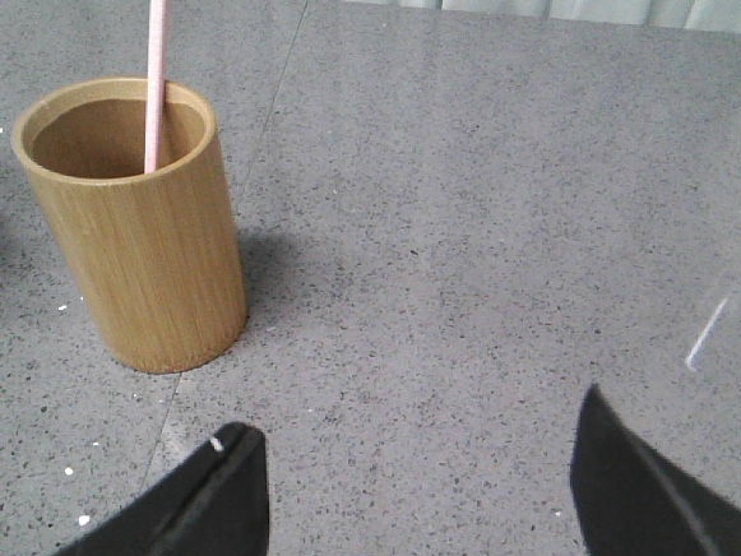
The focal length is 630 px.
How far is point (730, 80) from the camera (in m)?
0.597
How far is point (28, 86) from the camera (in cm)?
52.2
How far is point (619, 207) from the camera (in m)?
0.464
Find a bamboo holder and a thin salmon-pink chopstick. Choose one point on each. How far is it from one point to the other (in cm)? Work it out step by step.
Bamboo holder: pixel (148, 245), depth ≈ 27.3 cm
Thin salmon-pink chopstick: pixel (157, 35), depth ≈ 28.4 cm
Offset in the image plane ≈ 9.5 cm
Depth offset = 28.4 − 27.3 = 1.1 cm
Distance = √(offset in the image plane² + depth offset²) = √(9.5² + 1.1²) = 9.6 cm
